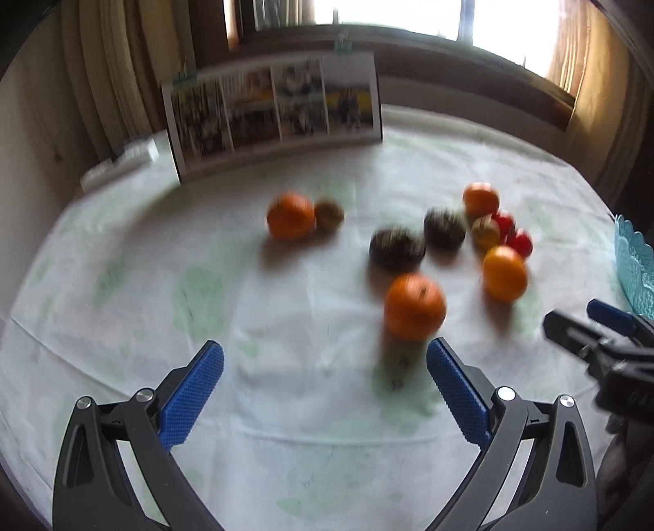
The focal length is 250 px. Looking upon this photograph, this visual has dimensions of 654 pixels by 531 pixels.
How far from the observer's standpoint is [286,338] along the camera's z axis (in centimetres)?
15.3

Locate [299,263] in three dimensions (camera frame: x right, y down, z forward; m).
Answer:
(-0.019, -0.005, 0.191)

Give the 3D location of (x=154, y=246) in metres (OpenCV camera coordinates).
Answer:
(-0.168, -0.024, 0.207)

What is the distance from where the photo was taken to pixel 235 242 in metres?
0.21

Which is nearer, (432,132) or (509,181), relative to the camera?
(509,181)

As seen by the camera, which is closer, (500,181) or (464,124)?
(500,181)

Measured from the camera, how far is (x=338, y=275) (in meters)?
0.18

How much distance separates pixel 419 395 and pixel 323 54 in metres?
0.38

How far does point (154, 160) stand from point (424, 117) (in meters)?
0.49

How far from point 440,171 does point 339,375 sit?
27.2 cm

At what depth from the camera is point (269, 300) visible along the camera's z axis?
0.560ft

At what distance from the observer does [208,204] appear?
0.801 ft

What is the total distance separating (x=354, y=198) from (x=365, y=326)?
135 mm

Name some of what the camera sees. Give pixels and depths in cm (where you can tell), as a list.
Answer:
- photo board (274, 119): 27.6 cm
- white power strip (119, 161)
- kiwi (329, 214): 20.2 cm

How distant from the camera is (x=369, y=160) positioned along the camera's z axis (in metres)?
0.29

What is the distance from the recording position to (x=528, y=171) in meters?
0.31

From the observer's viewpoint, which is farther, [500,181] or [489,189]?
[500,181]

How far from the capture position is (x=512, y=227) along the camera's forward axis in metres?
0.19
